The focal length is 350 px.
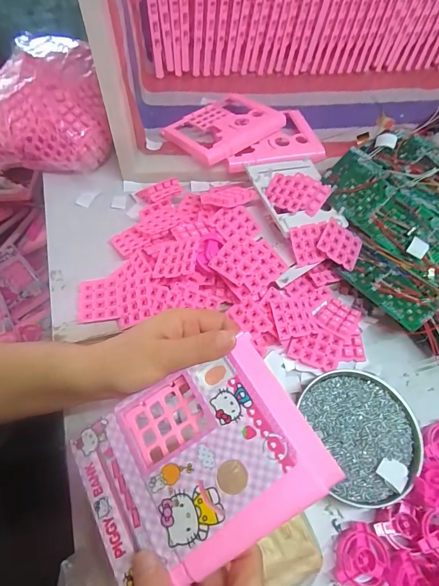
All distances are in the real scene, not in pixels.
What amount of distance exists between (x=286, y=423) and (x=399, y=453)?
0.653 ft

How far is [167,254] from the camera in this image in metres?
0.438

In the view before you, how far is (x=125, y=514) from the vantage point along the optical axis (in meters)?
0.231

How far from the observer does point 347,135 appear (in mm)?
613

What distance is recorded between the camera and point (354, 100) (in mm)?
682

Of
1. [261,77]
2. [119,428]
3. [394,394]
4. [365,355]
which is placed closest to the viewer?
[119,428]

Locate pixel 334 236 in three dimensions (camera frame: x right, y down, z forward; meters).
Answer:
(0.150, -0.072, 0.457)

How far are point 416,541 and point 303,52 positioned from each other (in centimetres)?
79.4

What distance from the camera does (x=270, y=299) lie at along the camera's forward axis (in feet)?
1.414

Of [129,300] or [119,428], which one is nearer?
[119,428]

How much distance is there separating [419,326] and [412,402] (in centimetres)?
9.1

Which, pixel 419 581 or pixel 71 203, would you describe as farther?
pixel 71 203

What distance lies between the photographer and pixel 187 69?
0.707 metres

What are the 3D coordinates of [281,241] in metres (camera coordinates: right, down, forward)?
(0.085, -0.069, 0.482)

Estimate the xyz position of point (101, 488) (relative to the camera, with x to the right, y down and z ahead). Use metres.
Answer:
(-0.084, 0.140, 0.240)

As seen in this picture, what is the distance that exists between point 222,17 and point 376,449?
28.57 inches

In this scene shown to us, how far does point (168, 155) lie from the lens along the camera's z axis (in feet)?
1.905

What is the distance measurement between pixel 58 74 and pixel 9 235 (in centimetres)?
49.0

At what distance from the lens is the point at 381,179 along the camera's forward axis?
484 millimetres

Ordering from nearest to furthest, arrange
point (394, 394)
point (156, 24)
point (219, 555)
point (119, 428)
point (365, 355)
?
point (219, 555), point (119, 428), point (394, 394), point (365, 355), point (156, 24)

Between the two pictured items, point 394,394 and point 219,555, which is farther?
point 394,394

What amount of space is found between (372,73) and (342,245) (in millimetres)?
493

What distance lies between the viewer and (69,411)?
37.5cm
